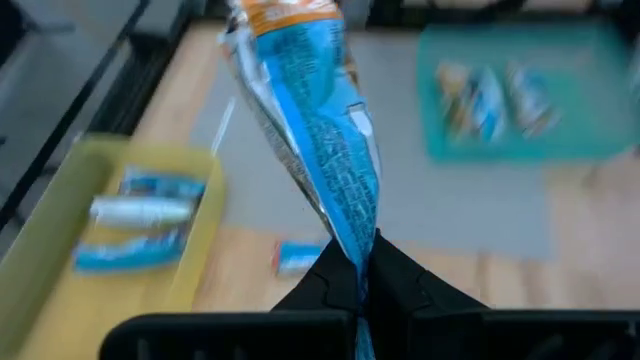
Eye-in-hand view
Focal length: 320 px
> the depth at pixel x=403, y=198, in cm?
40.6 cm
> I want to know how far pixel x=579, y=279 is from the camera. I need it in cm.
35.0 cm
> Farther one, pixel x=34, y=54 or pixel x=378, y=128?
pixel x=34, y=54
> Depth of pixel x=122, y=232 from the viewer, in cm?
40.3 cm
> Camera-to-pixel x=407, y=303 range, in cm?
6.1 cm
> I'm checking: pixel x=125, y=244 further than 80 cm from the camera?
no
